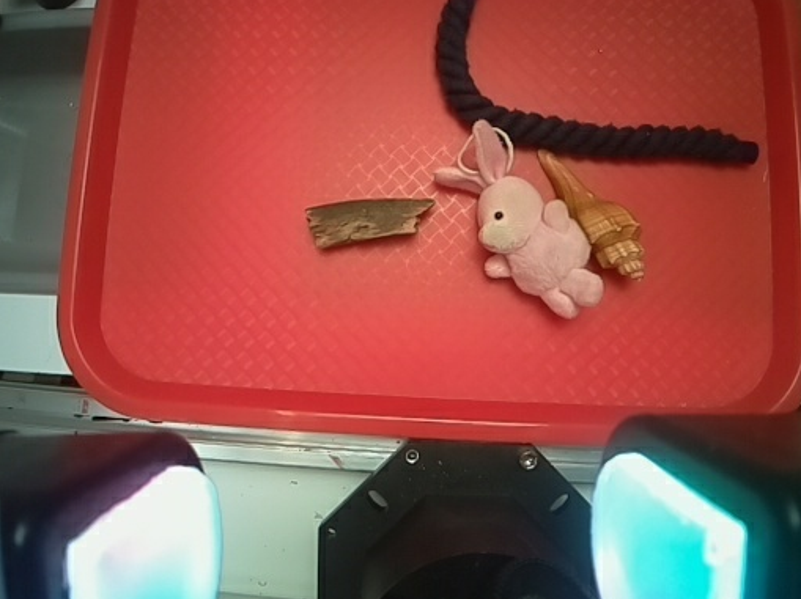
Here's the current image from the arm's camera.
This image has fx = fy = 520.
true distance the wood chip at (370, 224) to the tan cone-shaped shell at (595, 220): 12 centimetres
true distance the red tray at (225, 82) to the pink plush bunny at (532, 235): 20 centimetres
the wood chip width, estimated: 2 centimetres
